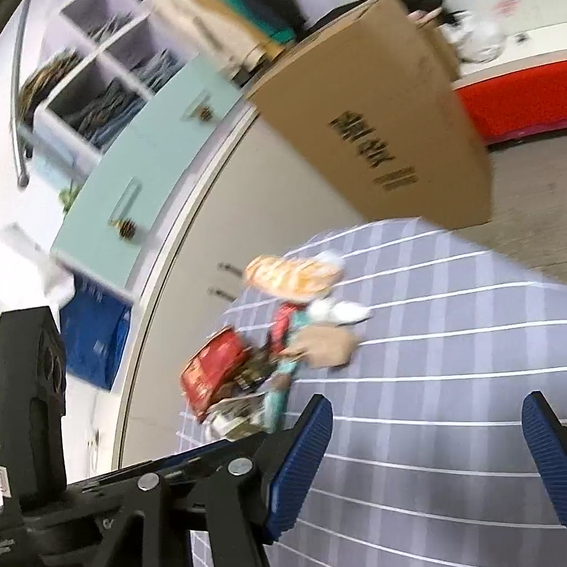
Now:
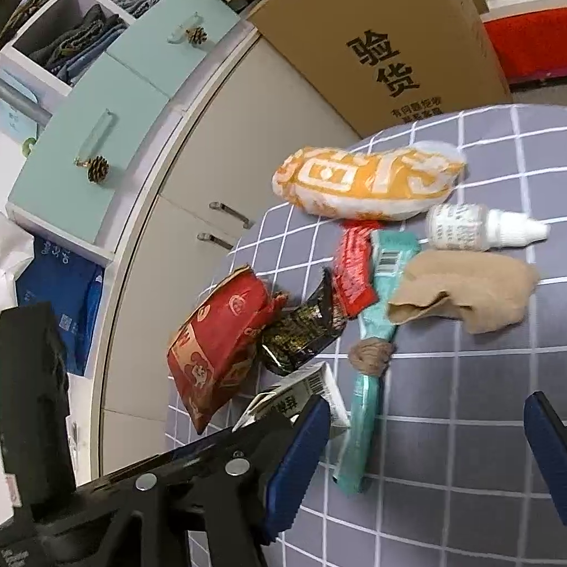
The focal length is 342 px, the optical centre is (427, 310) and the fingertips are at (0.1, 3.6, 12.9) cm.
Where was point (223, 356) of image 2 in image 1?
[216, 380]
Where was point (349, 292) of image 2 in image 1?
[277, 346]
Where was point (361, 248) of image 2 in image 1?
[285, 320]
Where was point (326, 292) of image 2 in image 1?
[268, 345]
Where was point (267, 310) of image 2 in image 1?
[241, 355]
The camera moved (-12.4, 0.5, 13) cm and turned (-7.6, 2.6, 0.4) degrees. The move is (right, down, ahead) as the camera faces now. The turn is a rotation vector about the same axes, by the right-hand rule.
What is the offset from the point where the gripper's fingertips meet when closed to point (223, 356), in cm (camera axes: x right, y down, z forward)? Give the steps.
Same point in image 1: (216, 380)
Lens distortion: too large to triangulate
Depth by eye ≈ 19.3 cm
Right of the camera ≈ -13.4 cm
Down from the camera ≈ 3.0 cm
Offset = (right, down, depth) - fingertips = (-13.4, 3.0, 19.3) - (0.1, 3.6, 12.9) = (-13.5, -0.6, 6.4) cm
Is that point where the fingertips would close? no
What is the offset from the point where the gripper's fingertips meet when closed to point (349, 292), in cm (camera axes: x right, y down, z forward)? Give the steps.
Same point in image 1: (277, 346)
Lens distortion: too large to triangulate
Depth by eye ≈ 19.1 cm
Right of the camera = (x - centre x) · depth / focal length = (349 - 427) · 19.1 / 342 = -4.4 cm
Down from the camera = (y - centre y) · depth / focal length = (292 - 310) · 19.1 / 342 = -1.0 cm
Offset = (right, down, depth) - fingertips = (-4.4, -1.0, 19.1) - (0.1, 3.6, 12.9) = (-4.5, -4.6, 6.2) cm
Is that point where the fingertips would close? no
